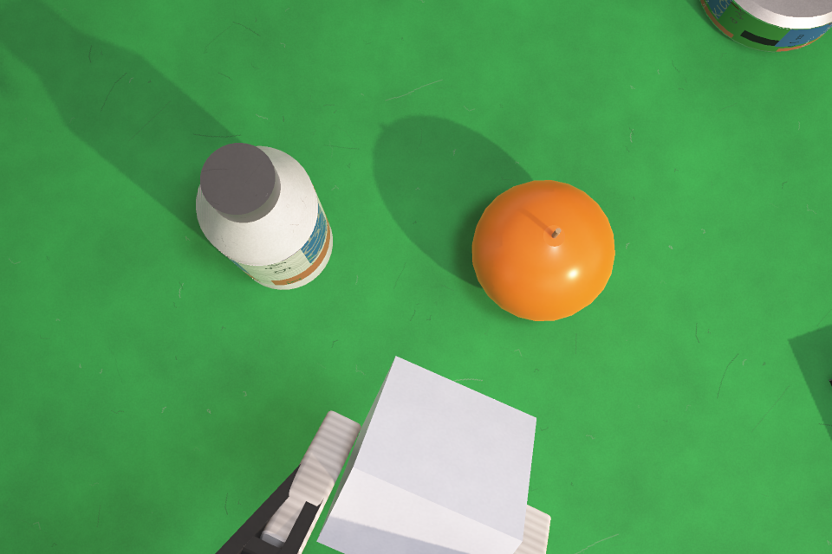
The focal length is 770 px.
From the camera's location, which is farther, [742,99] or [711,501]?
[742,99]

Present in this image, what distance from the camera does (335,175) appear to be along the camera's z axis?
426mm

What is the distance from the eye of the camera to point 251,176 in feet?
1.005

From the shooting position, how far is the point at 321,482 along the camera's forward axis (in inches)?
6.74

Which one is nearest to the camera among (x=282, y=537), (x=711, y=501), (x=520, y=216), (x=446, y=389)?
(x=282, y=537)

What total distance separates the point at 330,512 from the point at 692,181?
321 mm

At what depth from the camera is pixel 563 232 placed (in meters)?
0.354

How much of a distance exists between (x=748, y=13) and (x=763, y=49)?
0.105 ft

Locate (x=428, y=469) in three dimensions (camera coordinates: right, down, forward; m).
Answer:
(0.003, 0.044, 0.174)

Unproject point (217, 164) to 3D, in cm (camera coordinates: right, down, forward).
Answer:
(-8.0, -4.5, 30.7)

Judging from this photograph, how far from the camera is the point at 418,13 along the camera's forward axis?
17.45 inches

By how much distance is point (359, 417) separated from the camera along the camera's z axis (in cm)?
40.2

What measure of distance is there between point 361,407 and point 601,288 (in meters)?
0.138

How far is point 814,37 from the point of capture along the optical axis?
16.79 inches

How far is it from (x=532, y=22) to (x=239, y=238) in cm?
22.6

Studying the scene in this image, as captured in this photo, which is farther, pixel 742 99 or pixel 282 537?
pixel 742 99

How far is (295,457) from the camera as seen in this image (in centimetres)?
39.8
